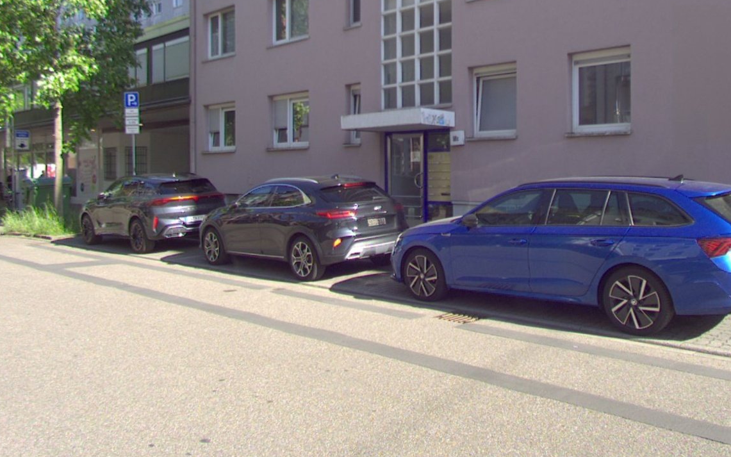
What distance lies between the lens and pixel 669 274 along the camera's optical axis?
5.72 metres

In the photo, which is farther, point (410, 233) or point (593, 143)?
point (593, 143)

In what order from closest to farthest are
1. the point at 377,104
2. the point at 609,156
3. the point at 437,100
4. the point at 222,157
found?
the point at 609,156 → the point at 437,100 → the point at 377,104 → the point at 222,157

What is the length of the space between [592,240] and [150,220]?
964 cm

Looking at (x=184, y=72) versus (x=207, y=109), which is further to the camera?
(x=184, y=72)

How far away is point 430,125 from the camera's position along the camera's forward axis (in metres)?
12.4

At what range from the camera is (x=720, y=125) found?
9377 mm

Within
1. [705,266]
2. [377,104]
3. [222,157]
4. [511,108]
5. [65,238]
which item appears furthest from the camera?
[222,157]

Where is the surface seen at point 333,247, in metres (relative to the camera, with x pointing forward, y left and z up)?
(9.23, 0.44, -0.26)

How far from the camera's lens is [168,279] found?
10.3 meters

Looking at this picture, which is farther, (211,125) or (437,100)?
(211,125)

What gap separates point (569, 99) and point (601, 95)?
7.36 ft

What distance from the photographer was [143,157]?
29050 mm

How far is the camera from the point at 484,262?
718cm

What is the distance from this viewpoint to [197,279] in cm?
1016

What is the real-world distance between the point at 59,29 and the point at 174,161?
12.3m

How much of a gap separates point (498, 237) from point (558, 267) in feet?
2.53

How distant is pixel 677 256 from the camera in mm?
5651

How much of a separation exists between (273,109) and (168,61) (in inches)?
405

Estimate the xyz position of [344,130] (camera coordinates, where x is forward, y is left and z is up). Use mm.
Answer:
(13701, 422, 2049)

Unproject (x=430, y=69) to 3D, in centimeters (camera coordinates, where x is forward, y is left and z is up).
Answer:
(1563, -162, 386)

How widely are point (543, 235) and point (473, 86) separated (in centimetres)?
663

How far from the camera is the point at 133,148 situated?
95.3 feet
